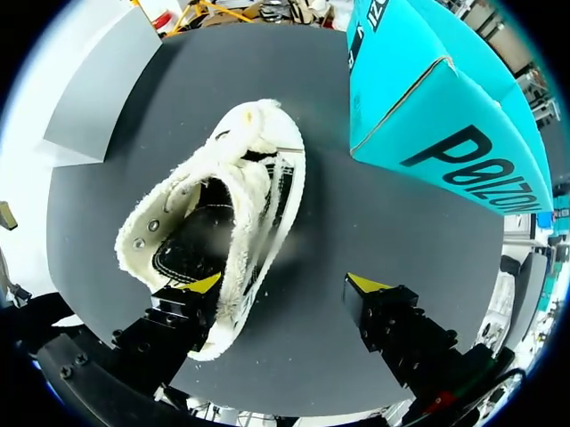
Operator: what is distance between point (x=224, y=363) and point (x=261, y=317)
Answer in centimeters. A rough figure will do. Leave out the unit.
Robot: 10
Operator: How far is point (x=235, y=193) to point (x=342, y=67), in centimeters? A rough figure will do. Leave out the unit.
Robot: 25
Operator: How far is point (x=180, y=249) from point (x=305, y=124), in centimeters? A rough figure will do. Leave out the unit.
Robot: 18
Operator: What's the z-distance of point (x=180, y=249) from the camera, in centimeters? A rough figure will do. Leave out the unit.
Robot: 11
